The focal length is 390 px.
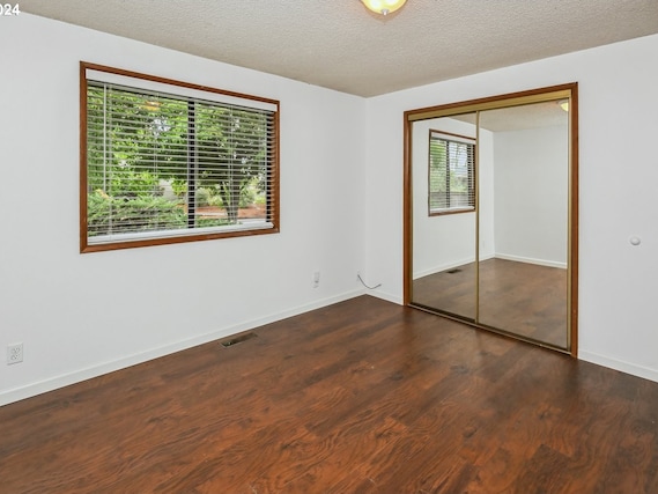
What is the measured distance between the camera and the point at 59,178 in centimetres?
265

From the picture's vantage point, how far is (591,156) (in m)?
2.95

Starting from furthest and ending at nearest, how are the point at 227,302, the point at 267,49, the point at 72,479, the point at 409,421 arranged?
the point at 227,302 → the point at 267,49 → the point at 409,421 → the point at 72,479

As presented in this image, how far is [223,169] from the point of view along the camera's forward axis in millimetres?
3518

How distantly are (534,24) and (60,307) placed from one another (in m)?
3.65

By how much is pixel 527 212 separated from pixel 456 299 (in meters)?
1.21

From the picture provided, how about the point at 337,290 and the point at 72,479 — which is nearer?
the point at 72,479

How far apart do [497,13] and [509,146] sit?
147cm

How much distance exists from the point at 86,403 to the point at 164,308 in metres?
0.87

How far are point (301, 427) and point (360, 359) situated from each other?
38.4 inches

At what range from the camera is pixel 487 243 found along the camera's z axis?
12.5ft

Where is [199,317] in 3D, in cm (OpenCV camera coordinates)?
(-112, 61, 343)

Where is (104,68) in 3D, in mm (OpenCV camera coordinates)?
(-1555, -1235, 2763)

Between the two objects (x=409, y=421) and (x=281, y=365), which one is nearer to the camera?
(x=409, y=421)

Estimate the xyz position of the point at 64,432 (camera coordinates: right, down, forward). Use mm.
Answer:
(-1478, 1034, 2229)

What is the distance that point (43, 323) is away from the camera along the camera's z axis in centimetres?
264

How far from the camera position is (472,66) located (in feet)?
11.1

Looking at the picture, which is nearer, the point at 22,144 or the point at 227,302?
the point at 22,144

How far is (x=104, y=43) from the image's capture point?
9.10 feet

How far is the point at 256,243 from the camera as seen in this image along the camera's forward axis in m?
3.78

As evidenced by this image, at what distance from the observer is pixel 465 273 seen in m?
4.04

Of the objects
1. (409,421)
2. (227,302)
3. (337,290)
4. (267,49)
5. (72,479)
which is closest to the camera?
(72,479)

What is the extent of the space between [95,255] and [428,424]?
2.50 meters
